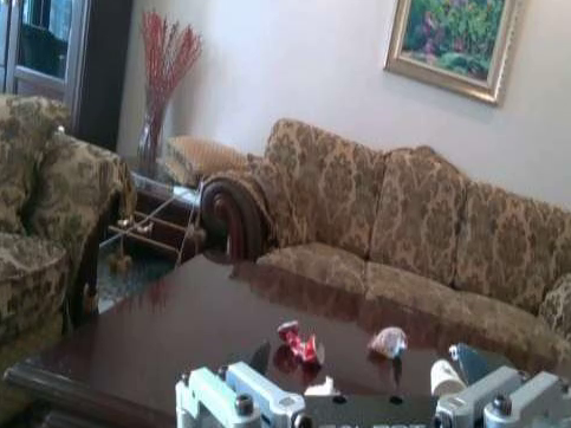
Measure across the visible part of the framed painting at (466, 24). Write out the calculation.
True span ≈ 81.1 cm
Edges: (396, 10), (515, 35)
Span in pixels = √((515 − 396)² + (35 − 10)²) = 122 px
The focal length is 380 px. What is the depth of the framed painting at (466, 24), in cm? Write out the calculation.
Distance from the camera = focal length × true span ÷ span in pixels = 380 × 81.1 ÷ 122 = 252.6 cm
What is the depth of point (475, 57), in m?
2.618
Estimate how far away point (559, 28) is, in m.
2.576
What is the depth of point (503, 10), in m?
2.559
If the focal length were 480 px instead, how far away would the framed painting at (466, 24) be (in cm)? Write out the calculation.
Distance from the camera = focal length × true span ÷ span in pixels = 480 × 81.1 ÷ 122 = 319.1 cm
